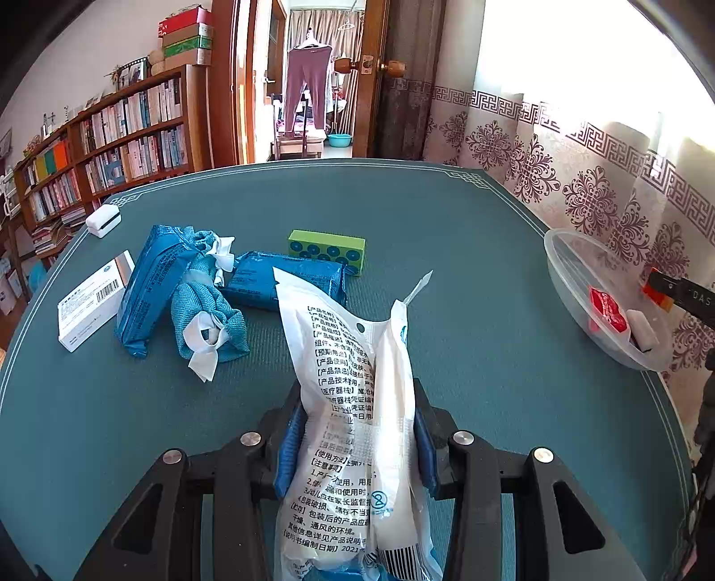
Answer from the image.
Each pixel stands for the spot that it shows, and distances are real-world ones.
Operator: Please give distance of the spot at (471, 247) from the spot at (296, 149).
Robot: 3.320 m
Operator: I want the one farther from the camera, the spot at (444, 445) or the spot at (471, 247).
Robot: the spot at (471, 247)
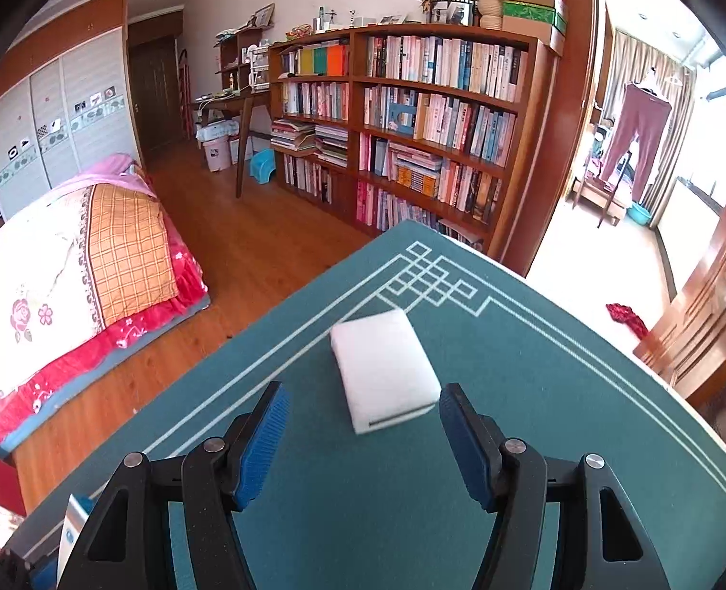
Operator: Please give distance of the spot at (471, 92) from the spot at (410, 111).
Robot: 0.311 m
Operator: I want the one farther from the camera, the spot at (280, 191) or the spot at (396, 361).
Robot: the spot at (280, 191)
